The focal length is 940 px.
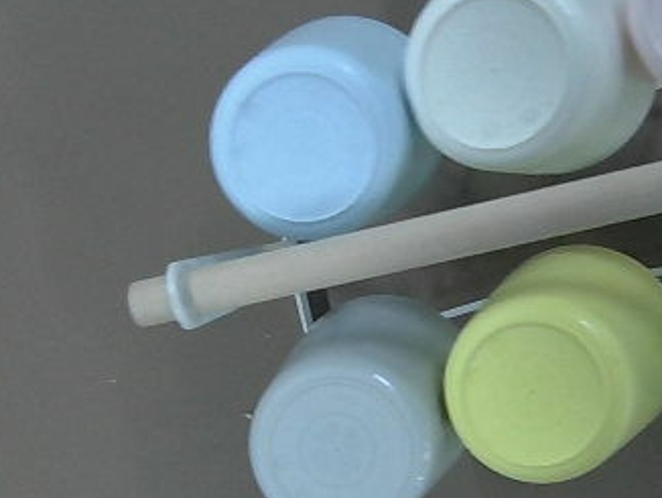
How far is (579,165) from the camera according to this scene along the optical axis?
0.306 meters

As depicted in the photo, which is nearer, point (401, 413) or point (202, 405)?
point (401, 413)

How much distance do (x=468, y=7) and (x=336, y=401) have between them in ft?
0.397

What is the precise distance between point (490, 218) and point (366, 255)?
0.036 meters

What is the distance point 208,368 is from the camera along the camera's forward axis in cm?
45.3

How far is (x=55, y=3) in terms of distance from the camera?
1.499 ft

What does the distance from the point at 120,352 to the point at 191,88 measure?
0.129 metres

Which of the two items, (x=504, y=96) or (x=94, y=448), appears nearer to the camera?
(x=504, y=96)

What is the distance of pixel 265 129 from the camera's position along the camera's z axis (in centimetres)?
28.1

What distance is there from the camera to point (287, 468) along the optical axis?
0.285 m

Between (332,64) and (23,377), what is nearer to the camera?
(332,64)

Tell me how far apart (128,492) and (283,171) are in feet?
0.799

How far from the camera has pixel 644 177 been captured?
0.251 m

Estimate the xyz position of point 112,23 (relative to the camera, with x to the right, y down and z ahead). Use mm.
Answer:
(-100, -103, 453)

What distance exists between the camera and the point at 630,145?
415mm

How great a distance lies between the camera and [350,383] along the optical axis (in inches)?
11.06

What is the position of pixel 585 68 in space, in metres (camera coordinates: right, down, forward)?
(0.072, -0.051, 0.266)

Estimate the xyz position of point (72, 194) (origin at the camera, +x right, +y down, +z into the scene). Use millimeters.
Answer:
(-121, -25, 460)

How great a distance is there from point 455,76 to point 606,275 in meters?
0.090

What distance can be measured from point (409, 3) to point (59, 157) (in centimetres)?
17.8

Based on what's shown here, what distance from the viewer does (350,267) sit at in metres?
0.264
